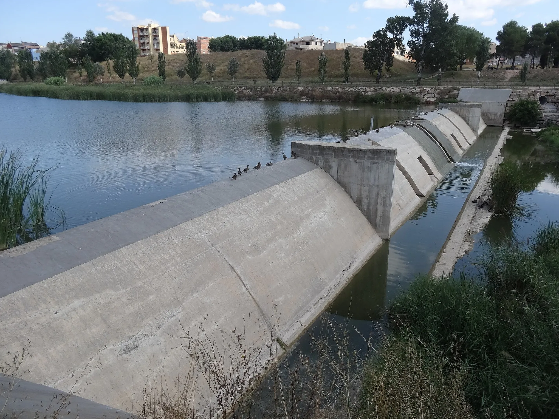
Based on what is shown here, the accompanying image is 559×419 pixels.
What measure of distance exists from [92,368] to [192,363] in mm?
1518

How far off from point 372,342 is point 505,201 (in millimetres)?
9192

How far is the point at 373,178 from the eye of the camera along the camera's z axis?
13138 mm

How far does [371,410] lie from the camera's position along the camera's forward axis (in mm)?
4446

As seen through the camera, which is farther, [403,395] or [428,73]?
[428,73]

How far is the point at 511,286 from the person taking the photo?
8302 millimetres

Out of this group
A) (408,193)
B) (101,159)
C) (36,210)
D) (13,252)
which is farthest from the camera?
(101,159)

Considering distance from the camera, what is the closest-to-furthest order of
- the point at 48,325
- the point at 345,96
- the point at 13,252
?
the point at 48,325
the point at 13,252
the point at 345,96

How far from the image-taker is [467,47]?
70019 mm

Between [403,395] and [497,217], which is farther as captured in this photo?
[497,217]

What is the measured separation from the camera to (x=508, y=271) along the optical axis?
8.56 metres

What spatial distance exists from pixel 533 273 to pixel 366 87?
49.8m

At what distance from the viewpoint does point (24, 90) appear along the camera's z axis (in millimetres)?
56483

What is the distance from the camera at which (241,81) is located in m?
72.5

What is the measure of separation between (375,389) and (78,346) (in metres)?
3.97

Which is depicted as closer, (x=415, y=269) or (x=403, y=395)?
(x=403, y=395)

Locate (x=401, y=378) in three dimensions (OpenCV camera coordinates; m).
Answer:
(1.48, 2.05, 5.00)

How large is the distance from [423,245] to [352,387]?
299 inches

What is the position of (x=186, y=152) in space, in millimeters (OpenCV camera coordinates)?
(-5075, -3107, 22580)

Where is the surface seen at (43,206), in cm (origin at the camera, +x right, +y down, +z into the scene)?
(-671, -10, 1169)

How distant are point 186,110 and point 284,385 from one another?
36741 mm

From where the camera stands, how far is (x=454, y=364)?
6.52 metres

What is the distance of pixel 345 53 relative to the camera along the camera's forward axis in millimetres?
63788
